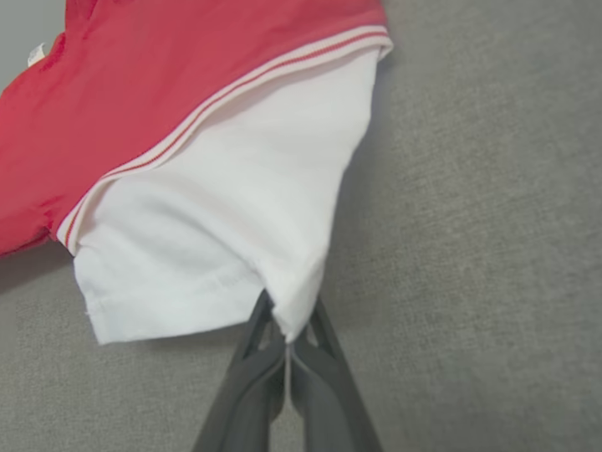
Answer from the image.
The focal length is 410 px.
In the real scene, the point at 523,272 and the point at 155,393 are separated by 14.0 centimetres, point to point.
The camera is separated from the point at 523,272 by 11.5 centimetres.
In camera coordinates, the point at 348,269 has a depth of 14.2 centimetres.
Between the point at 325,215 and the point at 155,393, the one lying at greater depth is the point at 155,393.
